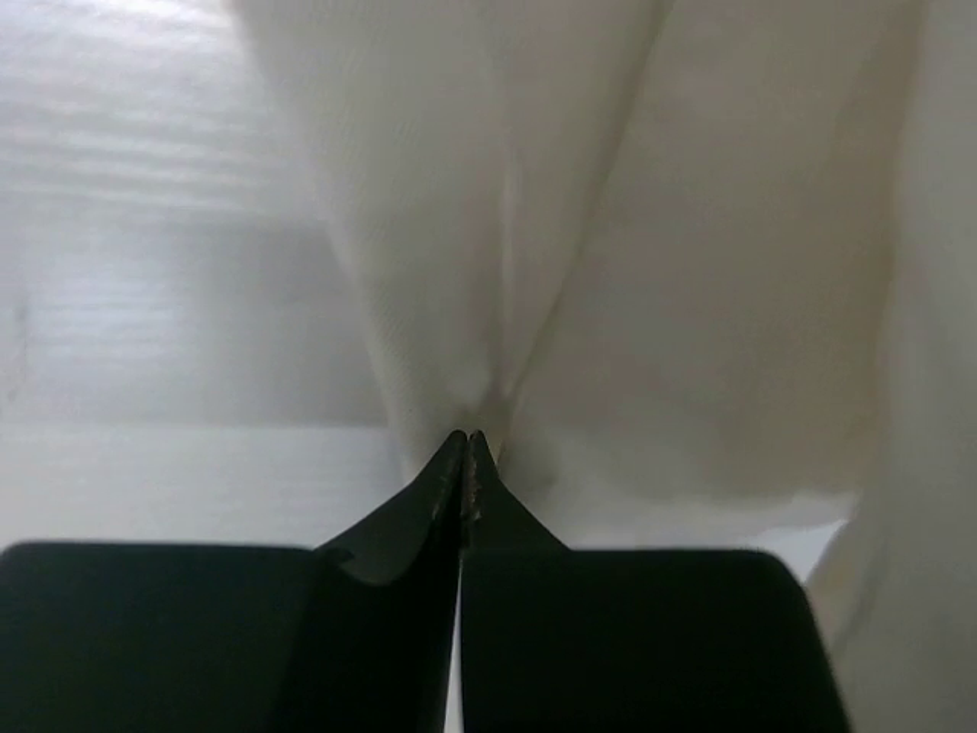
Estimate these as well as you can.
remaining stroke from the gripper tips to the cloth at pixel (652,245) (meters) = 0.028
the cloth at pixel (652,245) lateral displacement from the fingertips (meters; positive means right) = 0.043
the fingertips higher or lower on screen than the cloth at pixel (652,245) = lower
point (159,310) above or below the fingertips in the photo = above
